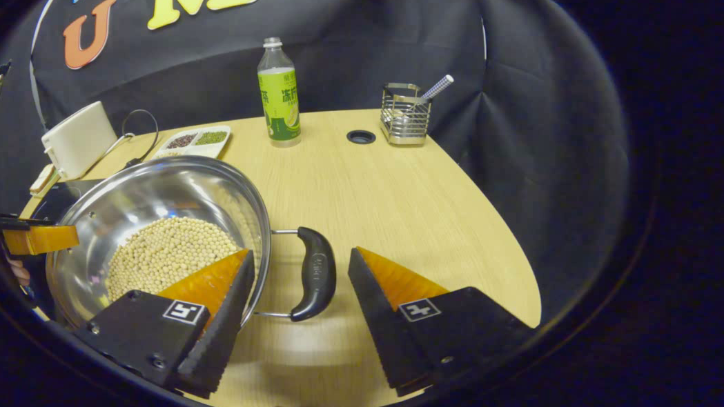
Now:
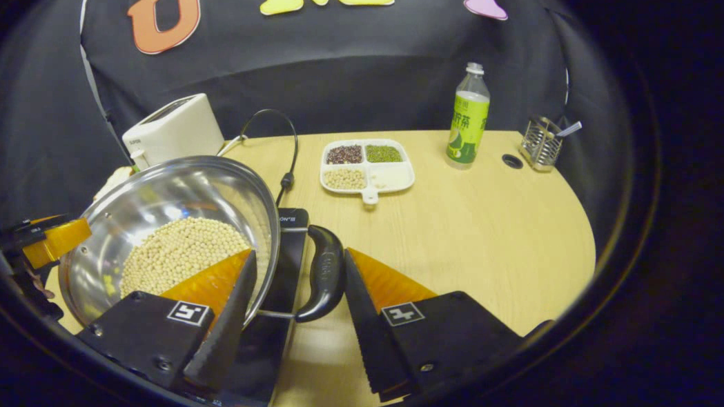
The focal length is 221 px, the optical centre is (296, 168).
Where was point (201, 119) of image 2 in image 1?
[95, 123]
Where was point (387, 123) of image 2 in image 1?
[251, 113]
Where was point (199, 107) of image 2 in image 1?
[94, 113]
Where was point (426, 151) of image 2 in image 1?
[257, 132]
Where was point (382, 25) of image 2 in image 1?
[244, 22]
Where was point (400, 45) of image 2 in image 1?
[258, 38]
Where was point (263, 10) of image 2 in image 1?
[150, 25]
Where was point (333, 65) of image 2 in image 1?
[198, 65]
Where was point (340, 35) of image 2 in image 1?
[205, 38]
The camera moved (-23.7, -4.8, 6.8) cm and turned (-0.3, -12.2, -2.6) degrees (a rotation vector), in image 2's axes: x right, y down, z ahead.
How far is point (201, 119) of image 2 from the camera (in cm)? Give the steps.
Match in image 1: (95, 123)
Lens distortion: too large to triangulate
Depth ≈ 41.5 cm
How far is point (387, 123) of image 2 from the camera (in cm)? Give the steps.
Match in image 1: (251, 113)
Lens distortion: too large to triangulate
Depth ≈ 55.8 cm
